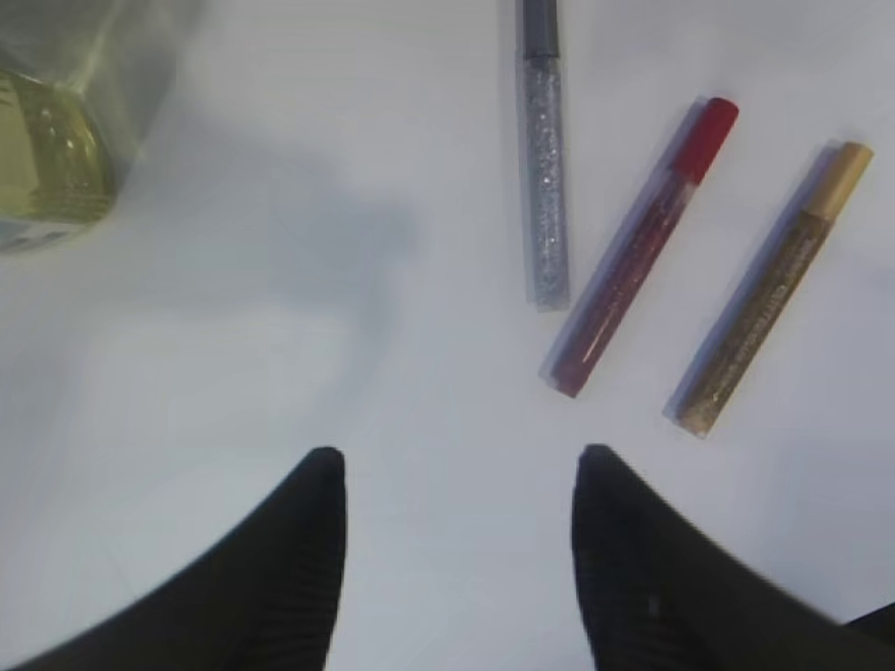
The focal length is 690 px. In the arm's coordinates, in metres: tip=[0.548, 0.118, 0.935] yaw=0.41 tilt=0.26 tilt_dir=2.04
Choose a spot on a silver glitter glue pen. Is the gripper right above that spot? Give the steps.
Silver glitter glue pen: pixel (548, 266)
Spot straight below the gripper: (462, 345)
Error right in the image ≈ 0.034 m
Error up in the image ≈ 0.034 m
Image right, in the arm's axes = (cos(yaw), sin(yaw)) = (cos(0.41), sin(0.41)) = (0.917, 0.399)
Image up, in the arm's axes = (-sin(yaw), cos(yaw)) = (-0.399, 0.917)
Move = error right · image right + error up · image up = 0.034 · (0.917, 0.399) + 0.034 · (-0.399, 0.917) = (0.018, 0.045) m
New position = tip + move = (0.548, 0.118) + (0.018, 0.045) = (0.566, 0.163) m
Length of the move = √(0.018² + 0.045²) = 0.048 m
Lined up (within 0.02 m)? 0.048 ≥ 0.02, so no
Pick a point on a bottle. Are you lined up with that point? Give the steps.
Bottle: pixel (86, 63)
Spot straight below the gripper: (462, 345)
Error right in the image ≈ -0.152 m
Error up in the image ≈ 0.113 m
Image right, in the arm's axes = (cos(yaw), sin(yaw)) = (cos(0.41), sin(0.41)) = (0.917, 0.399)
Image up, in the arm's axes = (-sin(yaw), cos(yaw)) = (-0.399, 0.917)
Move = error right · image right + error up · image up = -0.152 · (0.917, 0.399) + 0.113 · (-0.399, 0.917) = (-0.184, 0.043) m
New position = tip + move = (0.548, 0.118) + (-0.184, 0.043) = (0.364, 0.161) m
Length of the move = √((-0.184)² + 0.043²) = 0.189 m
Lined up (within 0.02 m)? 0.189 ≥ 0.02, so no
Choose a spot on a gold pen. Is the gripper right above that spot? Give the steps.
Gold pen: pixel (713, 387)
Spot straight below the gripper: (462, 345)
Error right in the image ≈ 0.101 m
Error up in the image ≈ -0.014 m
Image right, in the arm's axes = (cos(yaw), sin(yaw)) = (cos(0.41), sin(0.41)) = (0.917, 0.399)
Image up, in the arm's axes = (-sin(yaw), cos(yaw)) = (-0.399, 0.917)
Move = error right · image right + error up · image up = 0.101 · (0.917, 0.399) + (-0.014) · (-0.399, 0.917) = (0.098, 0.027) m
New position = tip + move = (0.548, 0.118) + (0.098, 0.027) = (0.646, 0.145) m
Length of the move = √(0.098² + 0.027²) = 0.102 m
Lined up (within 0.02 m)? 0.102 ≥ 0.02, so no
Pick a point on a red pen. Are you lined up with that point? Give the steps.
Red pen: pixel (597, 322)
Spot straight below the gripper: (462, 345)
Error right in the image ≈ 0.054 m
Error up in the image ≈ 0.011 m
Image right, in the arm's axes = (cos(yaw), sin(yaw)) = (cos(0.41), sin(0.41)) = (0.917, 0.399)
Image up, in the arm's axes = (-sin(yaw), cos(yaw)) = (-0.399, 0.917)
Move = error right · image right + error up · image up = 0.054 · (0.917, 0.399) + 0.011 · (-0.399, 0.917) = (0.045, 0.032) m
New position = tip + move = (0.548, 0.118) + (0.045, 0.032) = (0.593, 0.150) m
Length of the move = √(0.045² + 0.032²) = 0.055 m
Lined up (within 0.02 m)? 0.055 ≥ 0.02, so no
